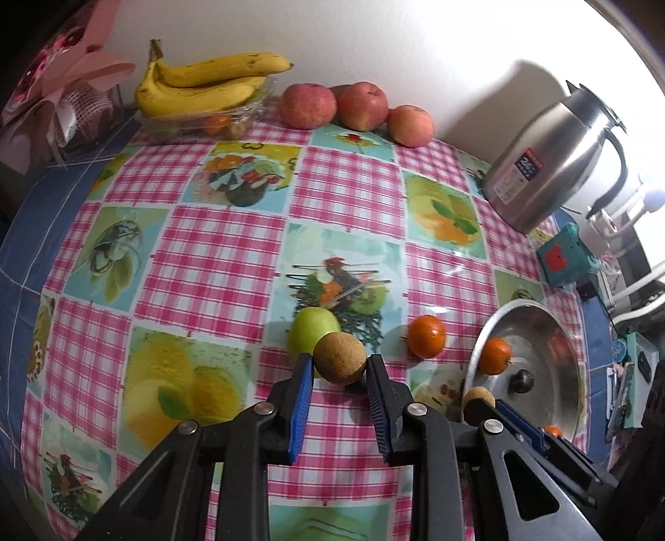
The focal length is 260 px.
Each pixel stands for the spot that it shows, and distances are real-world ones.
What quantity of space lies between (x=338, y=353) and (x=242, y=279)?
0.420ft

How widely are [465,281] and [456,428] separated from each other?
0.716ft

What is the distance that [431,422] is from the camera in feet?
0.232

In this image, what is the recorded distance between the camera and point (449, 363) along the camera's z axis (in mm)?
217

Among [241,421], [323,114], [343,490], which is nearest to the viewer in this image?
[241,421]

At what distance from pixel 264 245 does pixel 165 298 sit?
102 mm

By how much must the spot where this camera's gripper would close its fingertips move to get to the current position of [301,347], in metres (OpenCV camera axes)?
(-0.023, 0.001, 0.035)

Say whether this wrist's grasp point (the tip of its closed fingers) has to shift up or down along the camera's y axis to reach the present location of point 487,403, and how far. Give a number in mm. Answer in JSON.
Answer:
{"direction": "down", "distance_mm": 32}

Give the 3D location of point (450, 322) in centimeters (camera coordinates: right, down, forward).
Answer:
(11.2, 2.9, 23.3)

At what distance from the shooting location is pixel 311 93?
0.254 m

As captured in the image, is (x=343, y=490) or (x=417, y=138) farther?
(x=417, y=138)

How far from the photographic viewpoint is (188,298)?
190 millimetres

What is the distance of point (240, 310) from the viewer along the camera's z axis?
0.197m

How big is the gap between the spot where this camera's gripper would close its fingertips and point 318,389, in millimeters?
71

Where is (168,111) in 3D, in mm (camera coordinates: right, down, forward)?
(-207, -222, 200)

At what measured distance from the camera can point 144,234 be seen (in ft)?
0.655

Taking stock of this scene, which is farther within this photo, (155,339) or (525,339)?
(525,339)

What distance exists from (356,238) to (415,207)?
0.092 metres

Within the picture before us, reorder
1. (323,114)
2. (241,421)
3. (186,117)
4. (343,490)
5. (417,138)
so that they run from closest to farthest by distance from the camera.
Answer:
(241,421)
(343,490)
(186,117)
(323,114)
(417,138)

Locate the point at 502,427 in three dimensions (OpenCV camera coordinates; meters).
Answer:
(0.054, 0.044, 0.062)

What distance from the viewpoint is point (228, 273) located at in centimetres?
20.6

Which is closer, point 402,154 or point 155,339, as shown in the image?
point 155,339

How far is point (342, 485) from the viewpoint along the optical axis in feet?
0.523

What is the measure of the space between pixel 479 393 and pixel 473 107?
1.403 ft

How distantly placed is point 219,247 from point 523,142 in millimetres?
405

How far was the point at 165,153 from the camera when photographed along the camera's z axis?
0.240m

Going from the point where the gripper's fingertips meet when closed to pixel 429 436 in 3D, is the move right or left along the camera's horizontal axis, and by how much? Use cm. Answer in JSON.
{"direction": "right", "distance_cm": 2.8}
